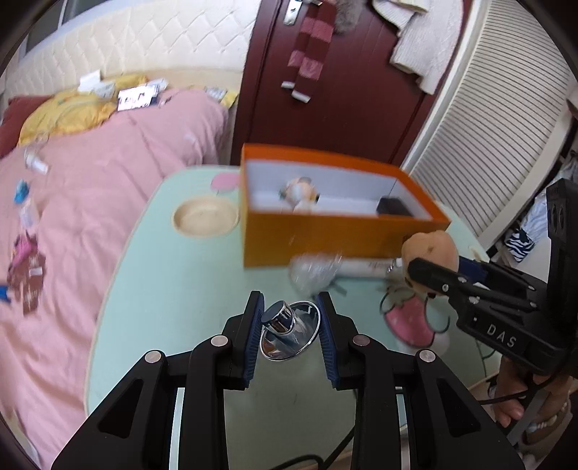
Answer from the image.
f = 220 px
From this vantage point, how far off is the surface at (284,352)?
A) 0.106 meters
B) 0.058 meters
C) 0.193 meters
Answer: A)
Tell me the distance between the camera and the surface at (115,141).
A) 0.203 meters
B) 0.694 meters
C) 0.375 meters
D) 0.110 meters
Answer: C)
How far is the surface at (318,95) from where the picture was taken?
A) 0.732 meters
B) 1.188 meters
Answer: A)
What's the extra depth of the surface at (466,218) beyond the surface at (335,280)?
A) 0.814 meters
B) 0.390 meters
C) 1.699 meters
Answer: B)
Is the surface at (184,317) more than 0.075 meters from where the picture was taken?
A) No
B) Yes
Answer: B)
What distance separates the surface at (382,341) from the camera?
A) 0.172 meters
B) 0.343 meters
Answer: A)
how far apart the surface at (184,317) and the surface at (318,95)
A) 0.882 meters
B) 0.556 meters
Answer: A)
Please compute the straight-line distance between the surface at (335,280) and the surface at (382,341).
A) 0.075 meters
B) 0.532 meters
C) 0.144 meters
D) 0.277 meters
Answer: A)
